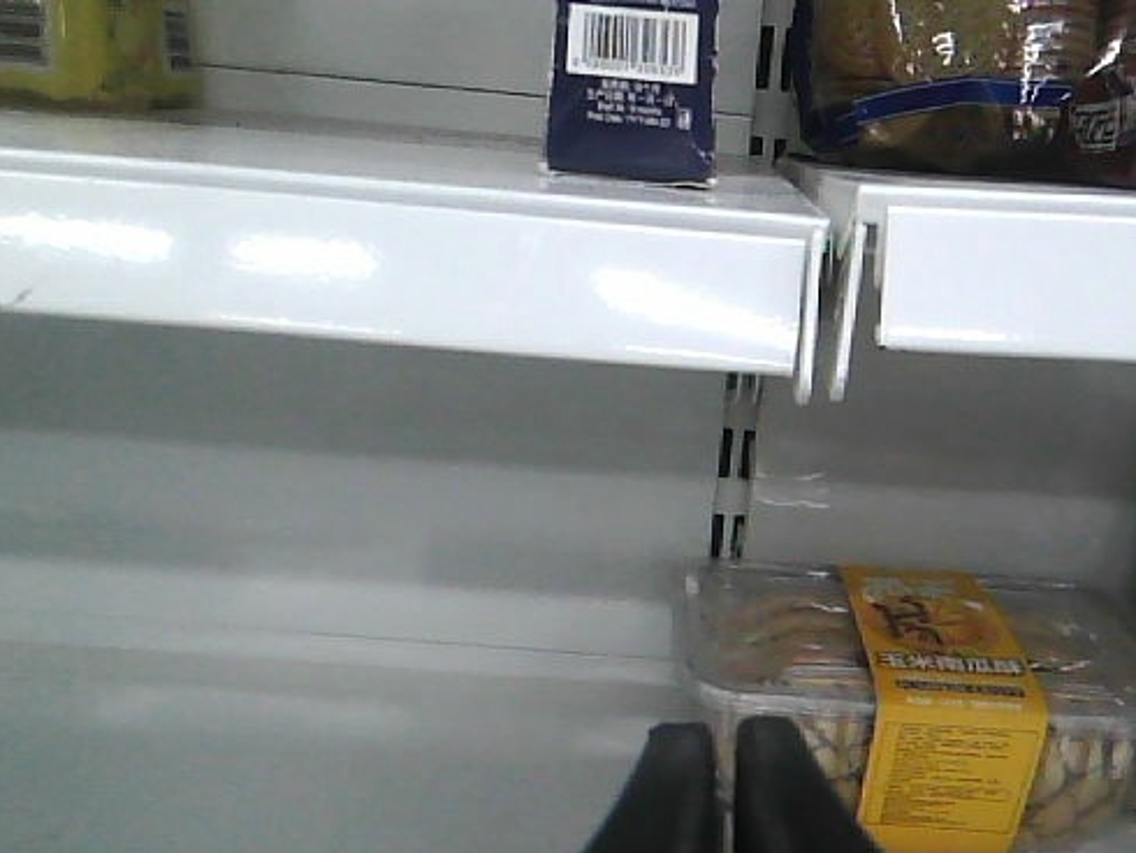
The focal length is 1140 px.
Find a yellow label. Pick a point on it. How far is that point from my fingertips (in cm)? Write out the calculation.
Where the fingertips would meet: at (718, 807), depth ≈ 12.0 cm
Yellow label: at (963, 708), depth ≈ 48.6 cm
Ahead = object depth − fingertip depth = 48.6 − 12.0 = 36.6 cm
Right of the fingertips ≈ 10.4 cm
Down from the fingertips ≈ 4.9 cm
Total distance = √(ahead² + right² + down²) = √(36.6² + 10.4² + 4.9²) = 38.4 cm
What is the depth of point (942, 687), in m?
0.492
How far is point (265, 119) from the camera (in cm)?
49.1
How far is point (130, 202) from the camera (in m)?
0.231
